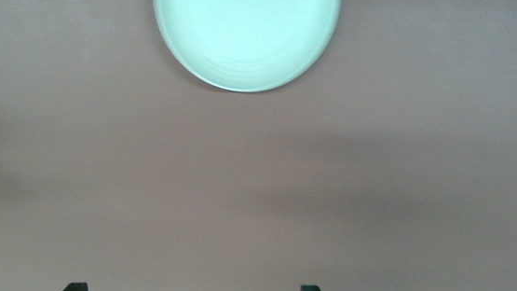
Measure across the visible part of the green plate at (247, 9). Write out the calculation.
Actual size: about 23.3 cm
Edge pixels: (155, 14), (338, 14)
Apparent size = 338 - 155 = 183 px
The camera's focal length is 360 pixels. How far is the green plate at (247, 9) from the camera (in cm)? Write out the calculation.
Distance from the camera = focal length * actual size / apparent size = 360 * 23.3 / 183 = 45.8 cm
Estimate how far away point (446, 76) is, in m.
0.49
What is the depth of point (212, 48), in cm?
47.9
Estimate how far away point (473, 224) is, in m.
0.55
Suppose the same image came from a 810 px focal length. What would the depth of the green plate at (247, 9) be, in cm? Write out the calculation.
Distance from the camera = focal length * actual size / apparent size = 810 * 23.3 / 183 = 103.1 cm
